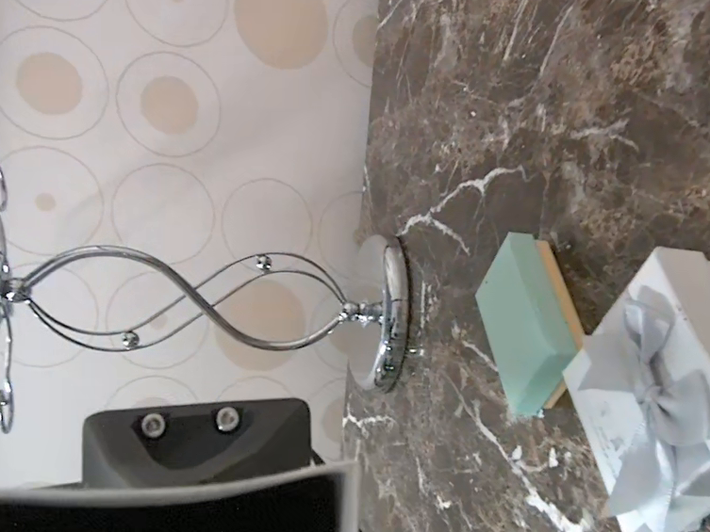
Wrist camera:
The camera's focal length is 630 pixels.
What's the depth to the surface at (133, 11)?
A) 291.9 cm
B) 73.8 cm
C) 146.8 cm

B

What's the depth of the surface at (408, 102) in this frame?
A) 15.3 cm
B) 60.7 cm
C) 121.2 cm
D) 30.4 cm

B

what is distance of the surface at (439, 228) to the camera
A) 12.0 cm
B) 31.6 cm
C) 51.4 cm
D) 19.4 cm

C

Estimate depth: the surface at (530, 492).
A) 56.9 cm
B) 34.9 cm
C) 21.4 cm

B

Where along the depth axis is the surface at (170, 396), counting from the camera?
A) 113.4 cm
B) 76.4 cm
C) 51.5 cm

B

